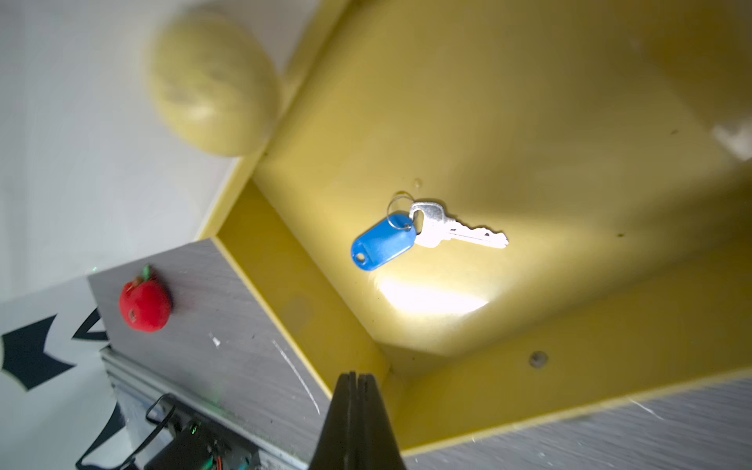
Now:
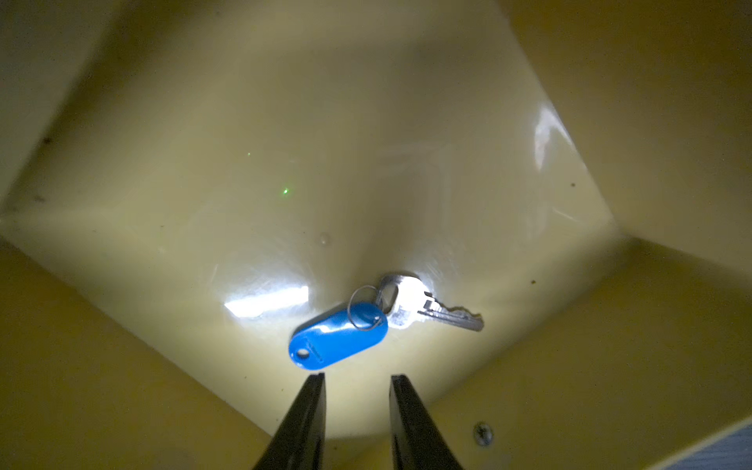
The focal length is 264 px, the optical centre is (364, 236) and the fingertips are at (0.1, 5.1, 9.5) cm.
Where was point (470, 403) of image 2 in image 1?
[533, 341]
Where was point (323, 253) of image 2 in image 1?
[414, 194]
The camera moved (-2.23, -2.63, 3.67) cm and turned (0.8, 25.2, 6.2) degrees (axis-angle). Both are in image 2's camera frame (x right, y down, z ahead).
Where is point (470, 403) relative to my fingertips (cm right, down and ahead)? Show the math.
Same point in image 1: (533, 341)
Lens distortion: small
With the camera's turn undone = (533, 341) rotated by (-0.8, -25.2, -6.2) degrees = (407, 318)
Shift in y = 318 − 403 = -85 px
Pixels from centre = 318 − 236 = 82 px
Depth = (focal length × move down − pixels from centre × move ahead) ÷ shift = (264 × (-2.63) − 82 × 3.67) ÷ (-85) = (-694.32 − 300.94) ÷ (-85) = -995.26 ÷ (-85) = 11.7 cm
Right of the camera ≈ 4.8 cm
Down from the camera ≈ 6.9 cm
Offset = (right, down, depth) − fingertips = (4.8, 6.9, 11.7) − (0.1, 5.1, 9.5) = (4.7, 1.8, 2.2) cm
Would closing now pinch that exact spot? no
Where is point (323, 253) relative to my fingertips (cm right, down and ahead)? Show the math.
Same point in image 1: (414, 194)
Lens distortion: small, but non-square pixels can throw off triangulation
Depth ≈ 11.1 cm
Right of the camera = (x − centre x) × depth ÷ focal length = (323 − 364) × 11.1 ÷ 264 = -1.7 cm
Down from the camera = (y − centre y) × depth ÷ focal length = (253 − 236) × 11.1 ÷ 264 = 0.7 cm
Offset = (right, down, depth) − fingertips = (-1.7, 0.7, 11.1) − (0.1, 5.1, 9.5) = (-1.8, -4.4, 1.6) cm
Would closing now pinch that exact spot? no
